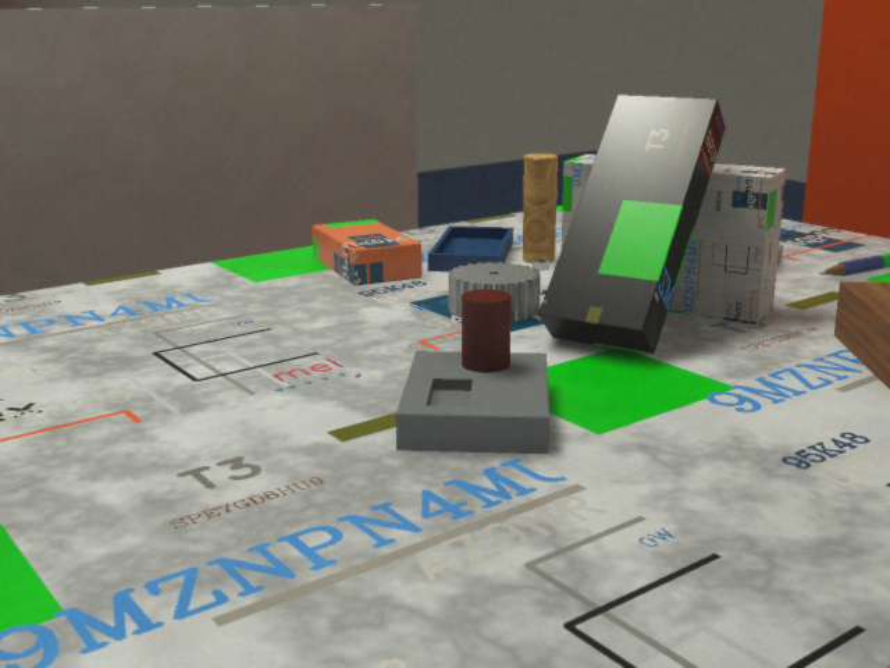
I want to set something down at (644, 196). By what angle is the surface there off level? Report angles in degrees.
47
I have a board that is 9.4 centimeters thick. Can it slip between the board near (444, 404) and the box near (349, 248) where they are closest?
Yes.
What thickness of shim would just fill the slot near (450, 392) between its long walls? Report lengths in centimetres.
1.7
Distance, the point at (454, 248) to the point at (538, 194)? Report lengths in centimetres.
7.6
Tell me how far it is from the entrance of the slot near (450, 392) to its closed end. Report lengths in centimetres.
0.5
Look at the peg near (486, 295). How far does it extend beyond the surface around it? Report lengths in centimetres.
3.1
